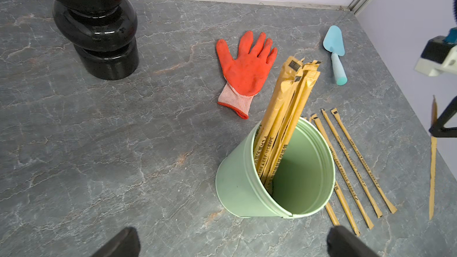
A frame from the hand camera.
[request] Quick sanity check: is the orange glove closer than 80 cm to the end effector tips? Yes or no?
[reply] Yes.
[request] How far past the fingertips, in the pointing direction, is the storage container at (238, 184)? A rough figure will do.
[reply] The storage container: 11 cm.
[request] Must the jaws be moved left so they line up with the storage container? Yes or no?
[reply] No.
